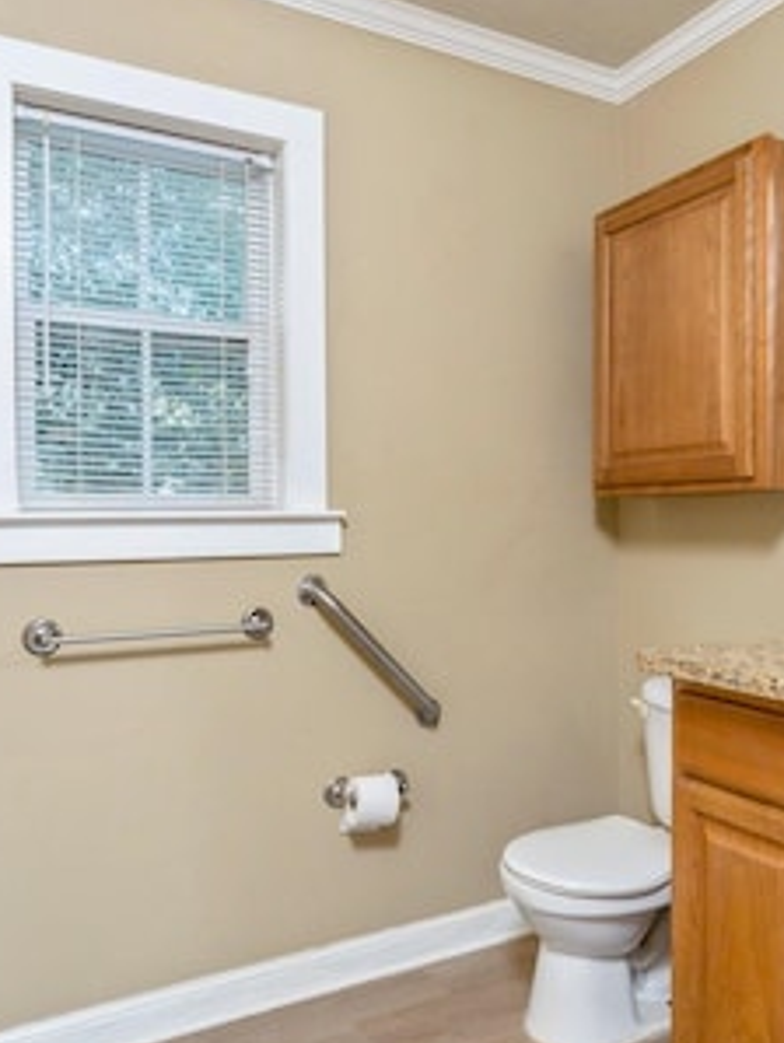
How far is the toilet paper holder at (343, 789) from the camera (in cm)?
221.4
